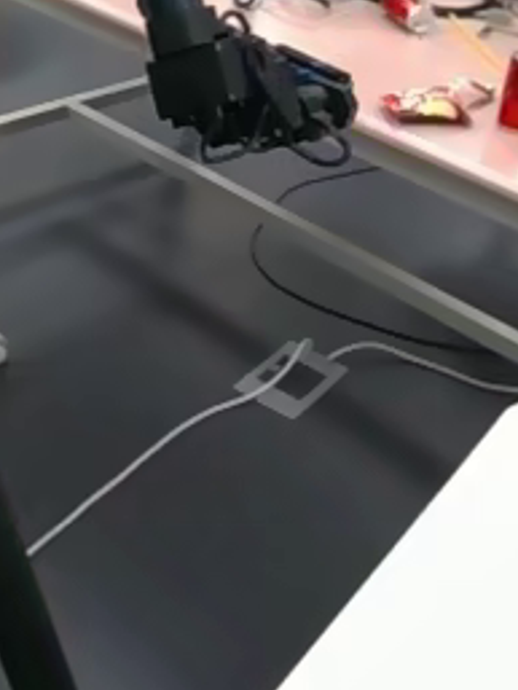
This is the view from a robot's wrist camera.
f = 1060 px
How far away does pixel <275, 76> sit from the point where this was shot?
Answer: 22.8 inches
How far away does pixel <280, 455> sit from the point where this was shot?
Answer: 78.1 inches
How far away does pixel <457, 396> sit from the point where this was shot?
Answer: 85.8 inches
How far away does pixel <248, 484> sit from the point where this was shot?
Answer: 75.2 inches
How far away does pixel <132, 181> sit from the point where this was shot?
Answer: 111.2 inches
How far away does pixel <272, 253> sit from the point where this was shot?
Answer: 100.9 inches
